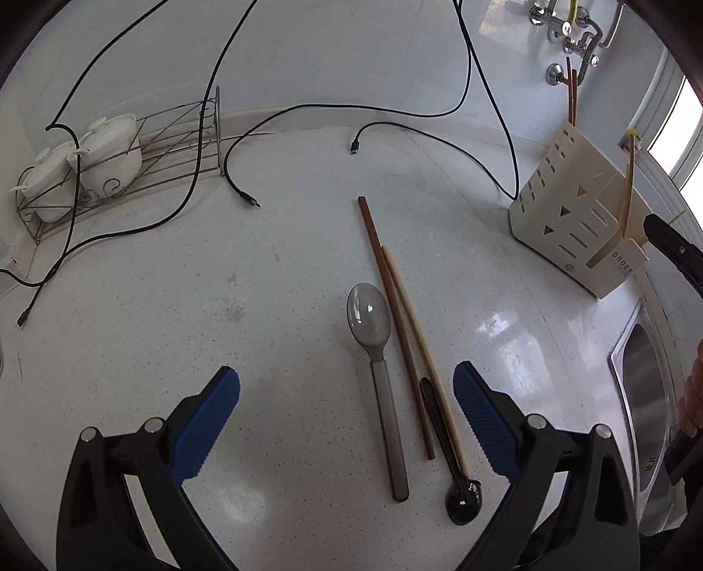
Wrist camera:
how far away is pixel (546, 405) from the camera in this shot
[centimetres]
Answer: 19.1 centimetres or so.
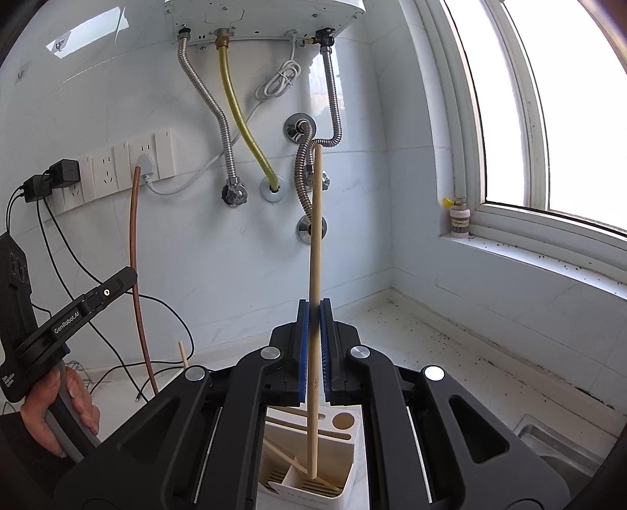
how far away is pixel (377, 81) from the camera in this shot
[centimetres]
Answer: 47.1 centimetres or so.
